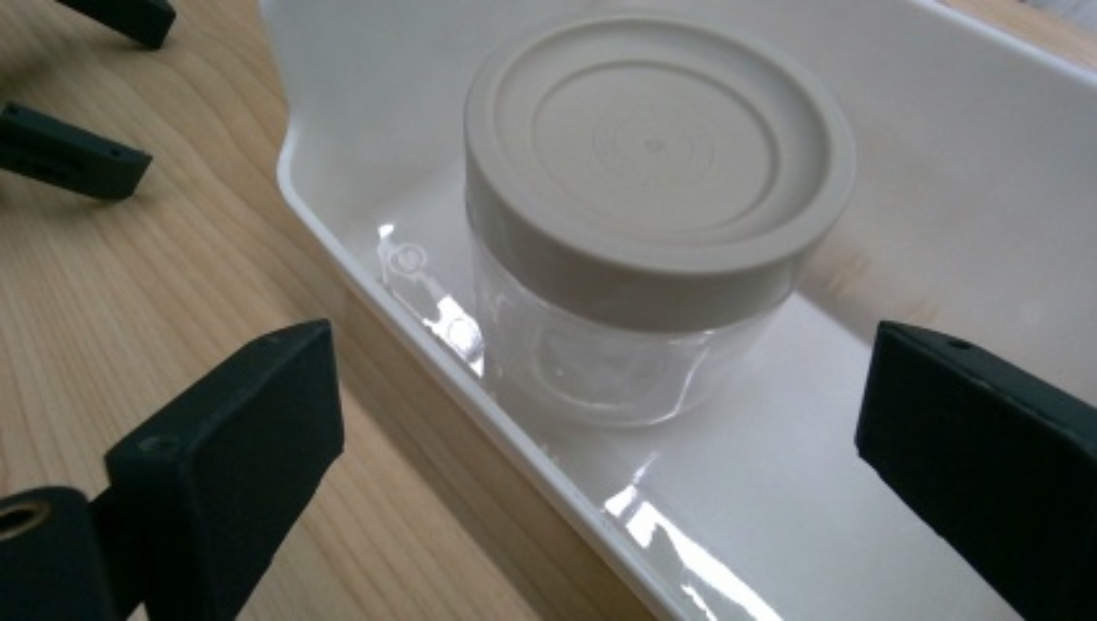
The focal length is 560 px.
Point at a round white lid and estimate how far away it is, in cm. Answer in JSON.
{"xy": [661, 143], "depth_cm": 11.9}
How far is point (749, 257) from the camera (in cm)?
9.5
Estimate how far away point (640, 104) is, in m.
0.12
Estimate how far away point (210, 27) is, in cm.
27.4
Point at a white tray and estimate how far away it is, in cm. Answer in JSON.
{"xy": [728, 503], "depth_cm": 16.1}
